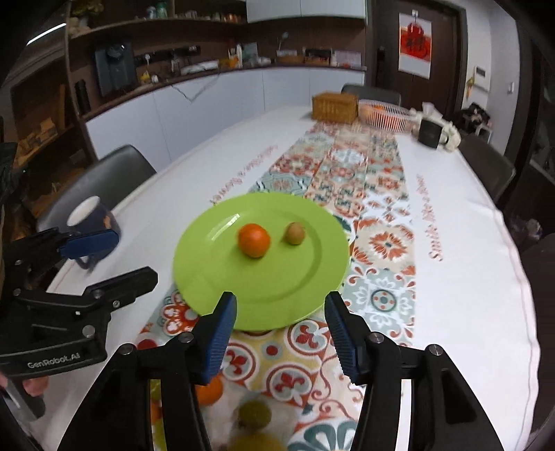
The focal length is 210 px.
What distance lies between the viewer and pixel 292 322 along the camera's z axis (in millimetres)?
188

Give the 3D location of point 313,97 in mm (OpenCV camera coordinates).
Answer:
(119, -518, 655)

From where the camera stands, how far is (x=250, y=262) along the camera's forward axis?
0.259m

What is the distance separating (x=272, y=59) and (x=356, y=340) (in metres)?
2.285

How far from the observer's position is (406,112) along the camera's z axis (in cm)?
69.6

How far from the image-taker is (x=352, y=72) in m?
1.247

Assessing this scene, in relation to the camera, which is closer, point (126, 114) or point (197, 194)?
point (197, 194)

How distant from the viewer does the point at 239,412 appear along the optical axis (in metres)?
0.131

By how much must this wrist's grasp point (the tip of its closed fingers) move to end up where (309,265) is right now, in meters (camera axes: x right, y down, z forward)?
(0.033, -0.005, 0.121)

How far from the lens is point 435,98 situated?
52.55 inches

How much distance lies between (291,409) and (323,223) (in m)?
0.225

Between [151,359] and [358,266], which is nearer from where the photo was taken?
[151,359]

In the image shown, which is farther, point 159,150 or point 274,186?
point 159,150

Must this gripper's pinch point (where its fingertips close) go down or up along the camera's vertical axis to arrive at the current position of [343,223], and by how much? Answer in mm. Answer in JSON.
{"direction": "up", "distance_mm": 60}

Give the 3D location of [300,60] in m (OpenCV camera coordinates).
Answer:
(0.176, -1.554, 1.384)

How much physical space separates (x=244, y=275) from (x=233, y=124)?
1.473 meters

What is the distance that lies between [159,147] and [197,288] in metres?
1.021

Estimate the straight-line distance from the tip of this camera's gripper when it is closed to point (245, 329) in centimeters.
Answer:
8.0

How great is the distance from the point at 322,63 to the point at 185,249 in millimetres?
1888

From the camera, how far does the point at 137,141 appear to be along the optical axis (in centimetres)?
77.8

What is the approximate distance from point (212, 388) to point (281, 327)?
85mm

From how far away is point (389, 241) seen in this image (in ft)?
0.910

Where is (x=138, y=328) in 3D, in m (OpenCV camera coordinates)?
(-0.170, 0.107, 0.199)

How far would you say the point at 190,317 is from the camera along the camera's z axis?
212 mm

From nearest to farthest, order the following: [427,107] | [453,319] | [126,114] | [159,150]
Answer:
[453,319], [427,107], [126,114], [159,150]

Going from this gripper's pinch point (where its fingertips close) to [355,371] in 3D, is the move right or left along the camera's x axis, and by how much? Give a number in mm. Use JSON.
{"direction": "right", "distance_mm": 27}

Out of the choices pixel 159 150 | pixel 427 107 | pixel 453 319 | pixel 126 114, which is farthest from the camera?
pixel 159 150
